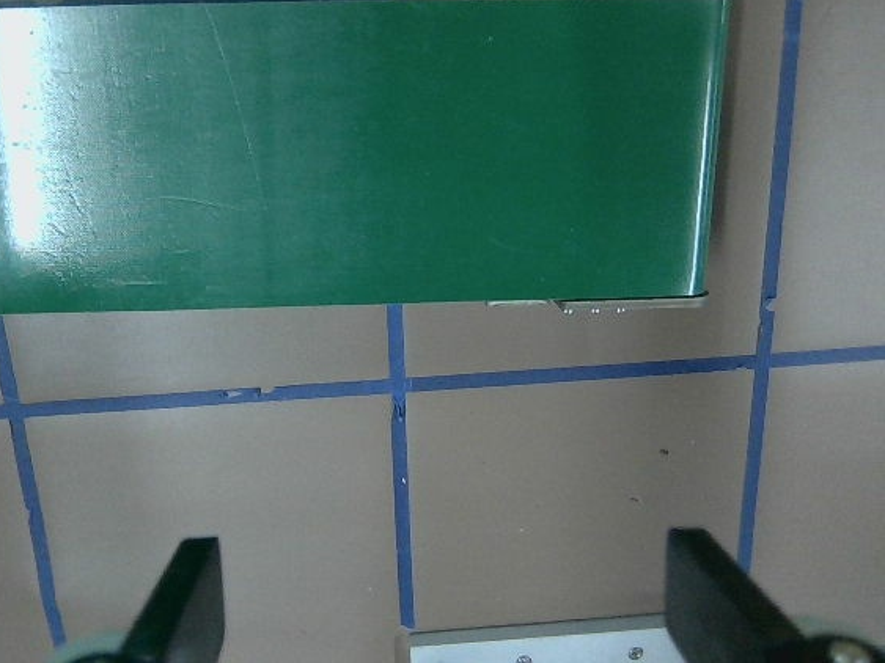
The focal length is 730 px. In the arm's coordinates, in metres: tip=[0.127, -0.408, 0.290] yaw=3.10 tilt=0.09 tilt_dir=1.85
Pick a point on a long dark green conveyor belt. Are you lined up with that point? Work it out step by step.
Long dark green conveyor belt: pixel (87, 159)
Spot straight below the gripper: (390, 283)
Gap right in the image ≈ -0.150 m
Gap up in the image ≈ 0.081 m
Image right, in the arm's axes = (cos(yaw), sin(yaw)) = (cos(3.10), sin(3.10)) = (-0.999, 0.042)
Image up, in the arm's axes = (-sin(yaw), cos(yaw)) = (-0.042, -0.999)
Move = gap right × image right + gap up × image up = -0.150 × (-0.999, 0.042) + 0.081 × (-0.042, -0.999) = (0.146, -0.087) m
Target = tip + move = (0.127, -0.408) + (0.146, -0.087) = (0.273, -0.495) m
Length of the move = √(0.146² + (-0.087)²) = 0.170 m
Lined up (within 0.02 m)? 0.170 ≥ 0.02, so no
